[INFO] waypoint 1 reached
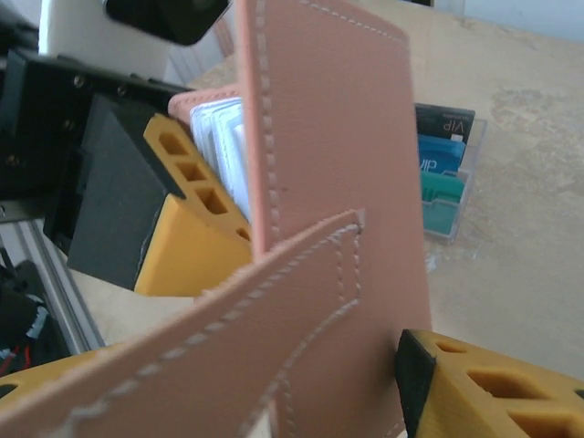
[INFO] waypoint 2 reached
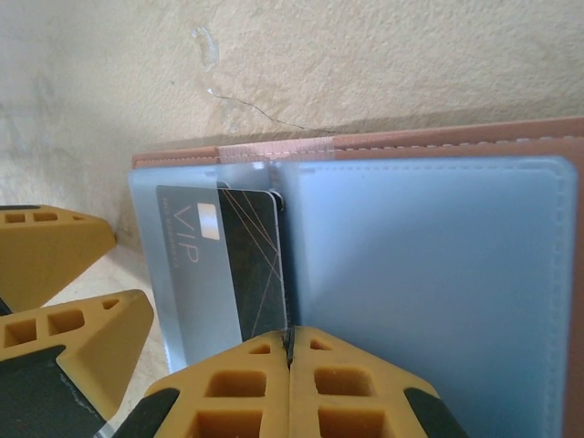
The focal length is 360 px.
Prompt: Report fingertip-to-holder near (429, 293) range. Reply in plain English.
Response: roughly 0.039 metres

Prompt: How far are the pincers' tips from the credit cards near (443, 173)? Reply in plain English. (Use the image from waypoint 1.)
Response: It's 0.316 metres.

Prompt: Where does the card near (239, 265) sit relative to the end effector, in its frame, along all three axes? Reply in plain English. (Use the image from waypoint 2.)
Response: 0.016 metres left, 0.011 metres up and 0.021 metres forward.

